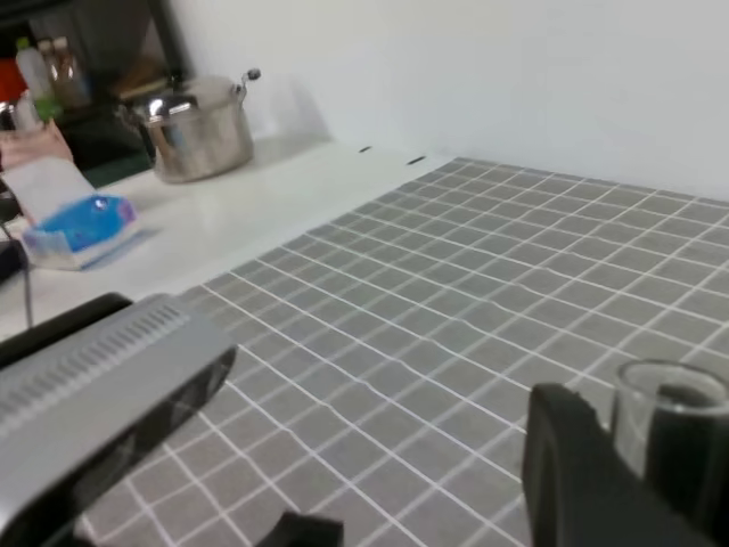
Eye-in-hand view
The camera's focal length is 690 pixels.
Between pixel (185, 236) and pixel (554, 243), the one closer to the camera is pixel (554, 243).
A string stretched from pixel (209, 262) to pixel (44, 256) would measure 23.7 cm.
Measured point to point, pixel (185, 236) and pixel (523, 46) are 50.4 cm apart.
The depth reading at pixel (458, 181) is 94.1 cm.
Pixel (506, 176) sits 92.2 cm from the camera.
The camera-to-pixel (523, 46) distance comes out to 85.6 cm.
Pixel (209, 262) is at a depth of 85.9 cm.
